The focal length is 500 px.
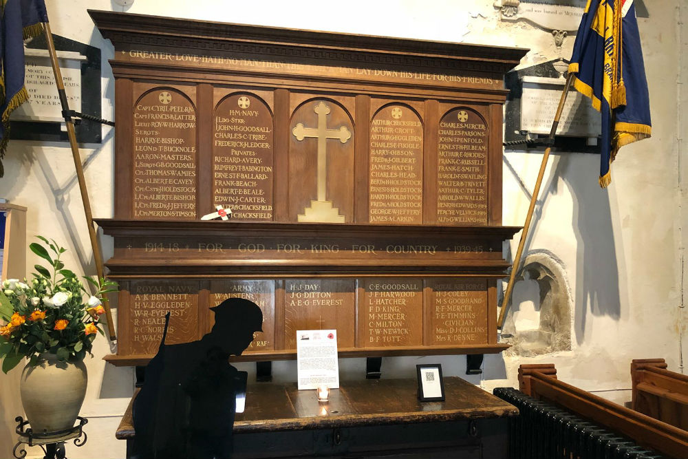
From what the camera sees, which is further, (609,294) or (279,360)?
(609,294)

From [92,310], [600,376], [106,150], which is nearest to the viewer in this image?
[92,310]

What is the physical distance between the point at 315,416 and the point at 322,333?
570mm

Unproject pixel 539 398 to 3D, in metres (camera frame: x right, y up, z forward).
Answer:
(1.26, -1.09, 3.25)

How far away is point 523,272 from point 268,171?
1823mm

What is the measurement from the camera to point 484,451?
272 centimetres

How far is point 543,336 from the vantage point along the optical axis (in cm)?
346

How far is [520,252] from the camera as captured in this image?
324 cm

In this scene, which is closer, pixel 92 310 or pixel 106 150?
pixel 92 310

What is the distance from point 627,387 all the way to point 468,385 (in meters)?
1.36

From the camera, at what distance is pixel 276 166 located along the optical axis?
2.97 meters

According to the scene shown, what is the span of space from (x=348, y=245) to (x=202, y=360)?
4.44ft

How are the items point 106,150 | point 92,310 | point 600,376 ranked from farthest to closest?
point 600,376
point 106,150
point 92,310

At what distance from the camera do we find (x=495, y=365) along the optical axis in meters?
3.38

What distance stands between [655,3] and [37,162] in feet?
14.1

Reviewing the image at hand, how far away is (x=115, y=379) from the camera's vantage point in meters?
2.92

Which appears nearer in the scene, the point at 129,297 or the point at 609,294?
the point at 129,297

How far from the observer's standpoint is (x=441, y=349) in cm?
310

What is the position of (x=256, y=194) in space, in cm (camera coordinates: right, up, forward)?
(-52, 21, 297)

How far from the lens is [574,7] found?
139 inches

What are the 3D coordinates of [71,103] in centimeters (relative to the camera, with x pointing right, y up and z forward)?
(-157, 73, 291)

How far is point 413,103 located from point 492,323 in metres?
1.48

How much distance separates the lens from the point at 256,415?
8.04ft
